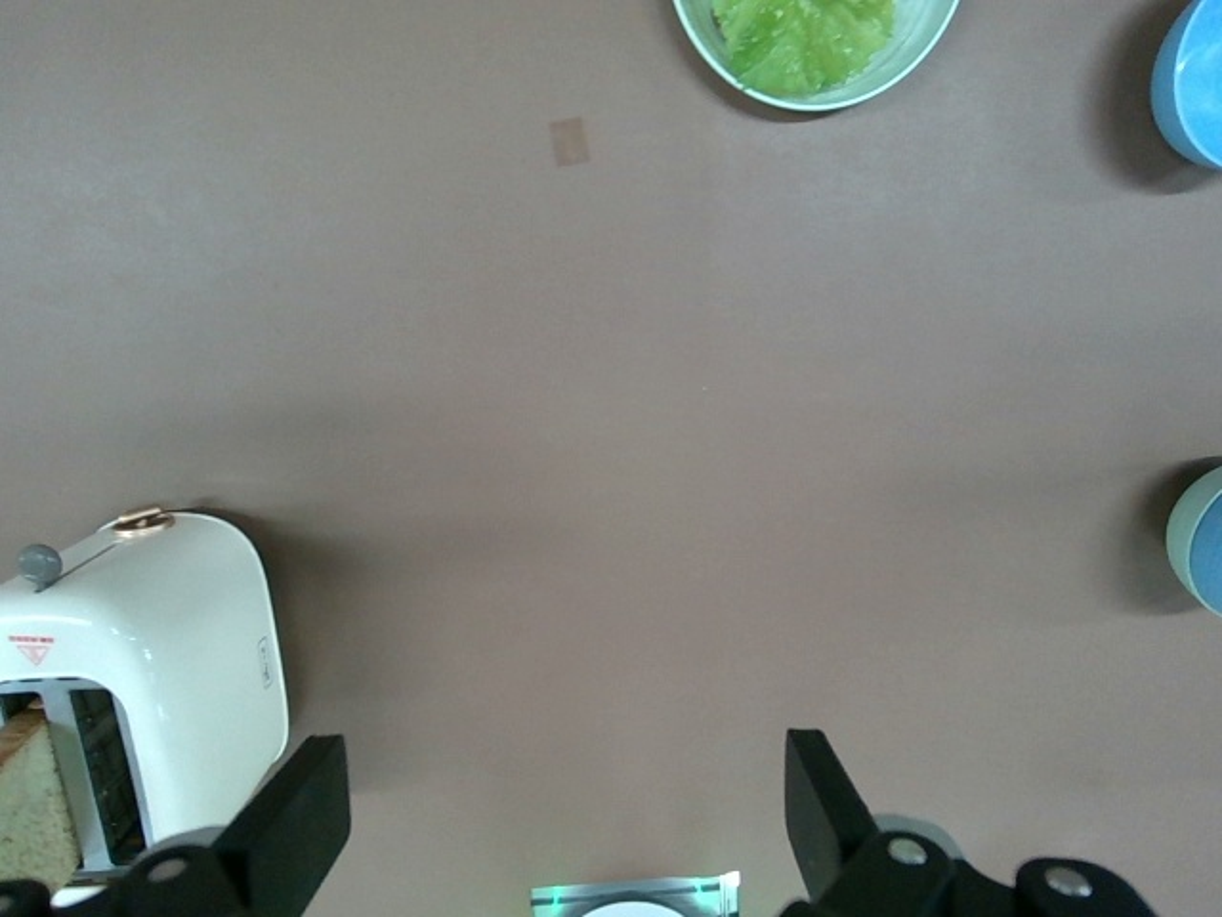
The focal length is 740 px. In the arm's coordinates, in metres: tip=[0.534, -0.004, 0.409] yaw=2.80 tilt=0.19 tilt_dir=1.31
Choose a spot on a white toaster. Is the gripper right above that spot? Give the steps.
White toaster: pixel (182, 650)
Spot straight below the gripper: (593, 398)
Gap right in the picture ≈ -0.264 m
Gap up in the picture ≈ -0.132 m
Picture right, in the arm's axes = (cos(yaw), sin(yaw)) = (cos(2.80), sin(2.80)) = (-0.942, 0.335)
Picture up, in the arm's axes = (-sin(yaw), cos(yaw)) = (-0.335, -0.942)
Move = gap right · picture right + gap up · picture up = -0.264 · (-0.942, 0.335) + (-0.132) · (-0.335, -0.942) = (0.293, 0.036) m
New position = tip + move = (0.534, -0.004) + (0.293, 0.036) = (0.827, 0.032) m
Distance to move = √(0.293² + 0.036²) = 0.295 m
Lined up (within 0.02 m)? 0.295 ≥ 0.02, so no
